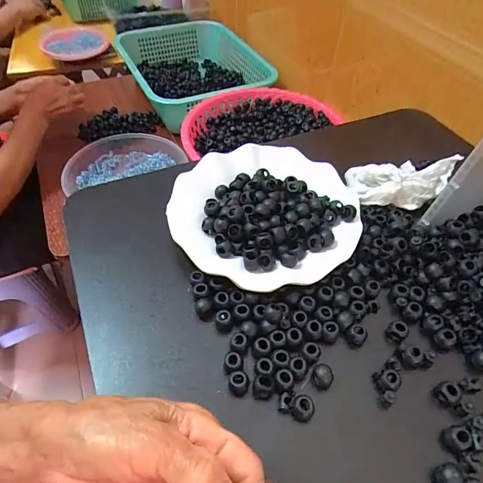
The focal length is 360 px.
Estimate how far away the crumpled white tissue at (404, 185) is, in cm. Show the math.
Endpoints: (345, 173), (463, 159)
Real span: about 12.4 cm
Span in the image = sqrt((463 - 345)^2 + (173 - 159)^2) = 119 px
Distance from the camera = focal length * real span / span in the image = 360 * 12.4 / 119 = 37.5 cm
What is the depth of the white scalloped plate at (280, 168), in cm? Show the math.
Endpoints: (166, 219), (361, 219)
Real span: about 19.0 cm
Span in the image = 361 - 166 = 195 px
Distance from the camera = focal length * real span / span in the image = 360 * 19.0 / 195 = 35.1 cm
